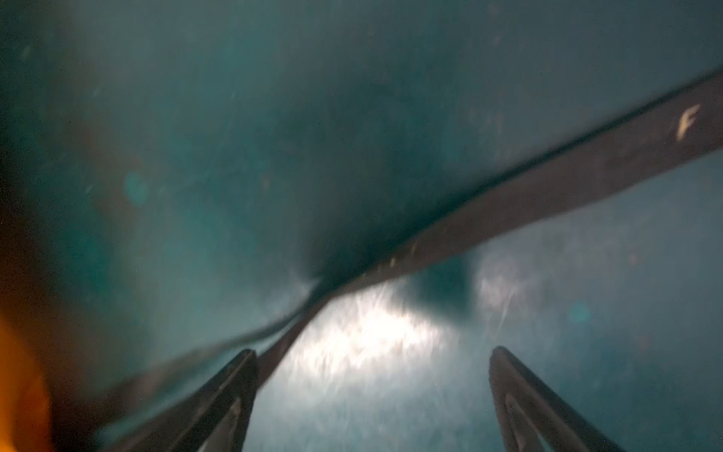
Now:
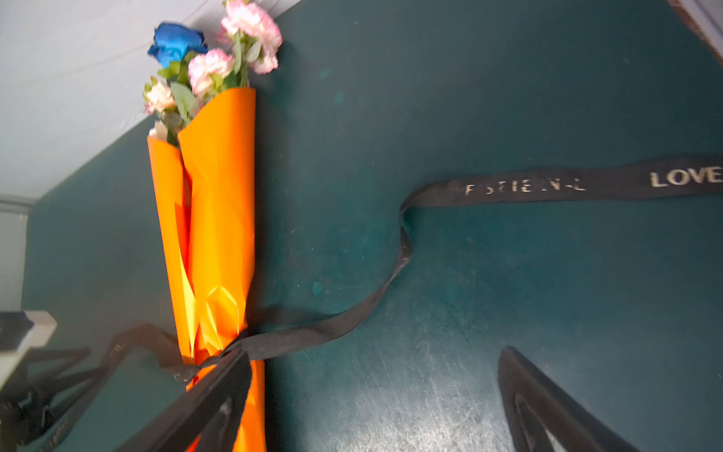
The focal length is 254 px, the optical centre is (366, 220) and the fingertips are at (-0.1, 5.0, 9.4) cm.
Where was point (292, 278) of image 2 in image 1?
[67, 169]
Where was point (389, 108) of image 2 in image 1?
out of view
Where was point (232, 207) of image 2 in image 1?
out of view
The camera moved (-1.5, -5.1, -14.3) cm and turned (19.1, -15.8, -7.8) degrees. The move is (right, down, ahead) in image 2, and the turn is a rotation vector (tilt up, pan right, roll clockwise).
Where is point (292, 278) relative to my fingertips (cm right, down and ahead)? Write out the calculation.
In image 1: (67, 169)
Lens distortion: small
With the camera's turn undone = (67, 169) rotated by (-19.1, 15.8, 7.8) degrees = (202, 230)
Shift in x = 202 - 292 = -90 px
Pixels from centre = 202 - 366 = -164 px
Depth = (focal length · move right - pixels from centre · move ahead) / shift = (254 · (-1.5) - (-164) · (-14.3)) / (-90) = (-381 - 2345.2) / (-90) = -2726.2 / (-90) = 30.3 cm
Right of the camera ≈ -8.9 cm
Down from the camera ≈ 6.5 cm
From the fingertips = (right, down, depth) - fingertips = (-8.9, 6.5, 30.3) - (-0.1, 5.0, 9.4) = (-8.8, 1.5, 20.9) cm
Between the fingers? no
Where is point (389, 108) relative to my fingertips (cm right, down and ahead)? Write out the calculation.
In image 1: out of view, so can't triangulate
Depth by eye ≈ 29.1 cm
Right of the camera ≈ 2.7 cm
Down from the camera ≈ -12.1 cm
From the fingertips = (right, down, depth) - fingertips = (2.7, -12.1, 29.1) - (-0.1, 5.0, 9.4) = (2.8, -17.1, 19.7) cm
Between the fingers? no
